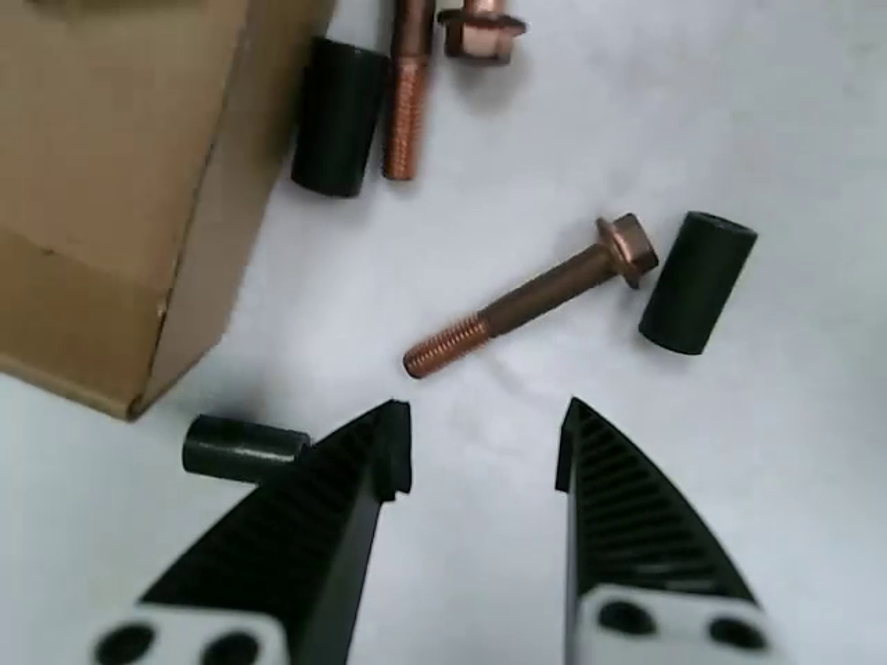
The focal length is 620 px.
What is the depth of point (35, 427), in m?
0.22
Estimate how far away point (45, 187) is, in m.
0.19
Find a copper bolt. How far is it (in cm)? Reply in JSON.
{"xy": [534, 294], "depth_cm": 17.7}
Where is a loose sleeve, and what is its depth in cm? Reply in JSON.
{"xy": [696, 281], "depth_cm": 16.6}
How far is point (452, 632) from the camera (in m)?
0.24
